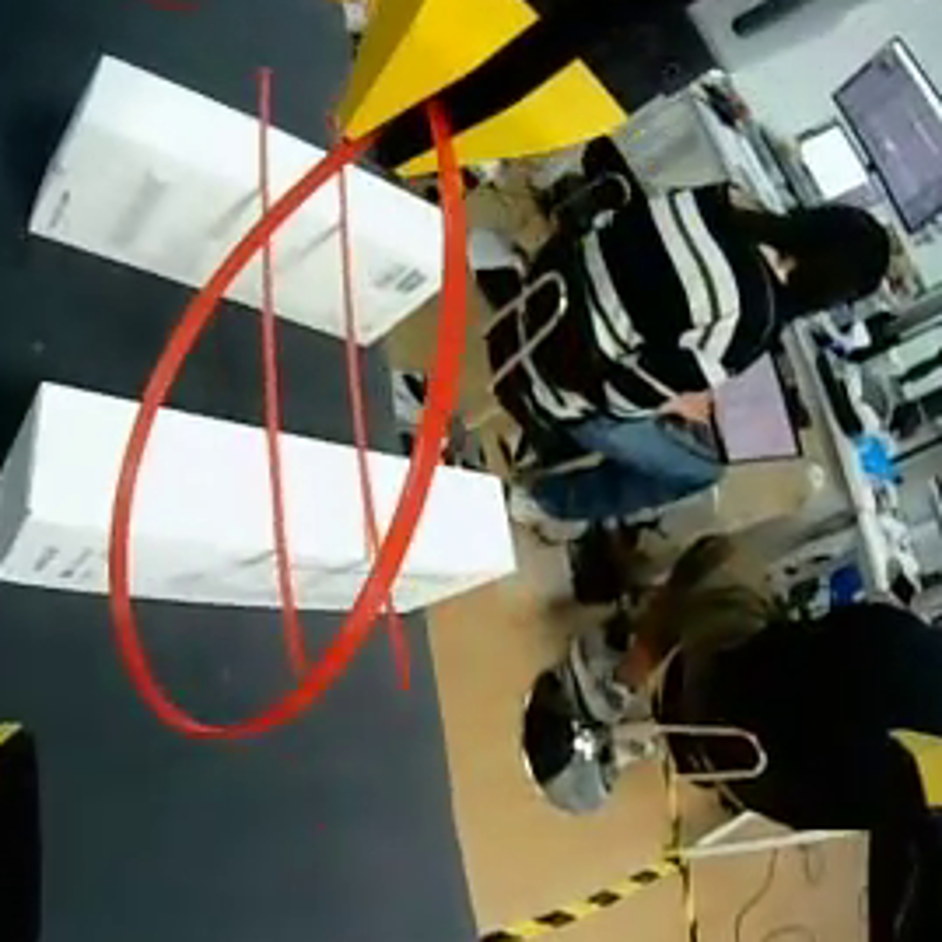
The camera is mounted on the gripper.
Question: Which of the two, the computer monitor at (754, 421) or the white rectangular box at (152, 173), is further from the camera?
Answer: The computer monitor.

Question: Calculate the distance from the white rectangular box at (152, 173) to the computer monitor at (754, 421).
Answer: About 146.2 cm.

